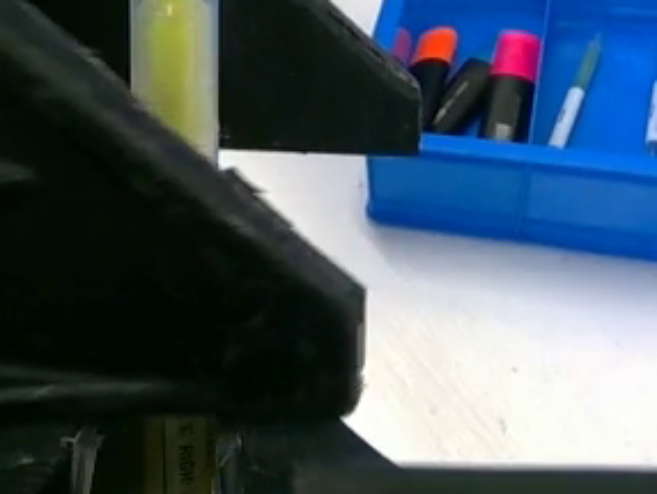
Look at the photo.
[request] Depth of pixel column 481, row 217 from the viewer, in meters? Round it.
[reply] Pixel column 481, row 217 sits about 0.51 meters away.
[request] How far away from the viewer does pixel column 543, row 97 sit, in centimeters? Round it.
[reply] It's roughly 57 centimeters from the lens.
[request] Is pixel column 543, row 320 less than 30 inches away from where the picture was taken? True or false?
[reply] True
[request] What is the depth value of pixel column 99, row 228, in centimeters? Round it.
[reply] Depth: 8 centimeters.
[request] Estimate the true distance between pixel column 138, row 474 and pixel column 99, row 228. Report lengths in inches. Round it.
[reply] Approximately 2 inches.
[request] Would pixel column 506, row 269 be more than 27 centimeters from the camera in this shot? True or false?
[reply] True
